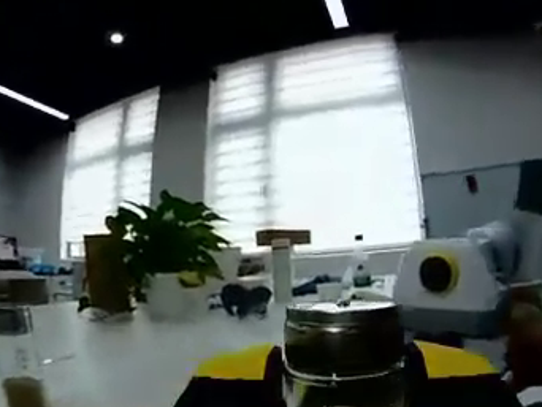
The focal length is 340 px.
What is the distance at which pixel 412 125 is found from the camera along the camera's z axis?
2176 millimetres

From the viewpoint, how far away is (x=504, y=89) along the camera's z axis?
1.89 meters

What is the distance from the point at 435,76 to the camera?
2.14m

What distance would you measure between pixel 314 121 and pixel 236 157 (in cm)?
72.2

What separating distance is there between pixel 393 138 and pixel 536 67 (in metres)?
1.32

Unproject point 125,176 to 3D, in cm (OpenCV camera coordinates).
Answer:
(-157.1, -27.3, 332.2)

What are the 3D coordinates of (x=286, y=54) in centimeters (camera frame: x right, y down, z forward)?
(8.7, -132.9, 278.2)

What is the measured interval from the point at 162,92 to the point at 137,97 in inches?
17.92

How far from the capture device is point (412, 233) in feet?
7.14

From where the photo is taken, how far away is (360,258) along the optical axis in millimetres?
1127

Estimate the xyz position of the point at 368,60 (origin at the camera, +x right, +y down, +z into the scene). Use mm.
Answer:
(758, -1182, 2475)

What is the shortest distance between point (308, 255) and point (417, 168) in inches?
39.46

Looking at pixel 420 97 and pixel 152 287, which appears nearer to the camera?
pixel 152 287

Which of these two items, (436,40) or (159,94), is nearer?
(436,40)

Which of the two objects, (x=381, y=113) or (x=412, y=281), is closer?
(x=412, y=281)

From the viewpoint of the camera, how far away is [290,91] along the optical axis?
270.8cm

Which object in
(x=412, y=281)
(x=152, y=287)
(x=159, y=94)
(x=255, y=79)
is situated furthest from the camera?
(x=159, y=94)

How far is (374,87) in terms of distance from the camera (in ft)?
7.95

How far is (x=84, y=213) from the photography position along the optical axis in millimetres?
3557

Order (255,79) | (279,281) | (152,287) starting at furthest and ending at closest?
(255,79) → (279,281) → (152,287)

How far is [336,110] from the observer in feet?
8.28

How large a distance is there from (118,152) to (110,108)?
67.4 cm

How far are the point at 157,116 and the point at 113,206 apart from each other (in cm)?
106.5
